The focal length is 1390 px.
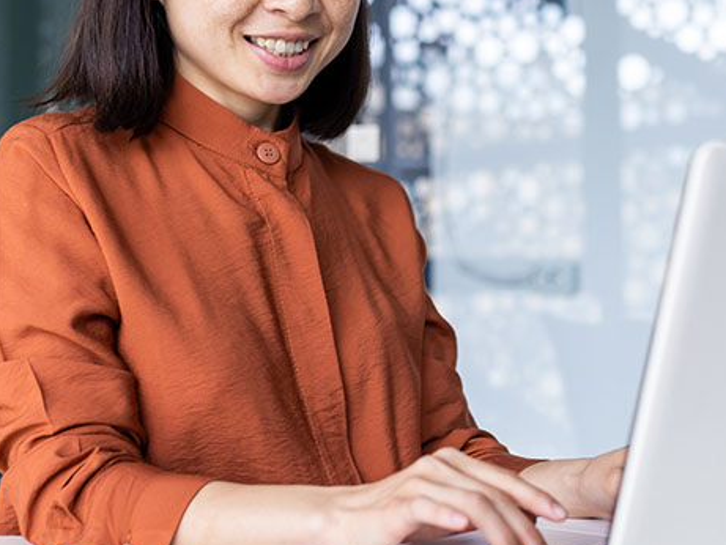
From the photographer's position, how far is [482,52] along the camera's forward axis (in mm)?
3093

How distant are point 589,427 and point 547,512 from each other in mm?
2142

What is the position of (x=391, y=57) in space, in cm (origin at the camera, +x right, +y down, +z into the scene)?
(7, -50, 319)

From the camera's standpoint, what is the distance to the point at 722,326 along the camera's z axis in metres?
0.65

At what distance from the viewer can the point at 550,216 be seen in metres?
3.00

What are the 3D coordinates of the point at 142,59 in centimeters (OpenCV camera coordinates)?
(-22, -21, 136)

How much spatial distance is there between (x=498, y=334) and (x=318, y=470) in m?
1.80

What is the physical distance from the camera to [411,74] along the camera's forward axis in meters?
3.18

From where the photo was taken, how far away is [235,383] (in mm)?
1267

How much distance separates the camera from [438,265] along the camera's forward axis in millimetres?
3176

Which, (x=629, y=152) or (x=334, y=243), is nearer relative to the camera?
(x=334, y=243)

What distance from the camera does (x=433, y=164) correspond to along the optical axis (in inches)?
125

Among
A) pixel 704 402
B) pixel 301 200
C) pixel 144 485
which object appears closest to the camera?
pixel 704 402

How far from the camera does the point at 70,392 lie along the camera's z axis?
3.67 feet

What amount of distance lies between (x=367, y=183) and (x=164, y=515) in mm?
672

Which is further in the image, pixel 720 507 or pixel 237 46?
pixel 237 46

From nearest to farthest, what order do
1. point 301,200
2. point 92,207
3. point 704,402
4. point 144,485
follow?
point 704,402 → point 144,485 → point 92,207 → point 301,200

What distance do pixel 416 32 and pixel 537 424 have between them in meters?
0.93

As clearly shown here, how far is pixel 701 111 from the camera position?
2805mm

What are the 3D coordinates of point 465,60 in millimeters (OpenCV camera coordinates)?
(232, -480, 3117)

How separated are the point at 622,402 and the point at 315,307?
5.60ft

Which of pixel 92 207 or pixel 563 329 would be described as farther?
pixel 563 329

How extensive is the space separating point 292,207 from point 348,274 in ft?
0.36
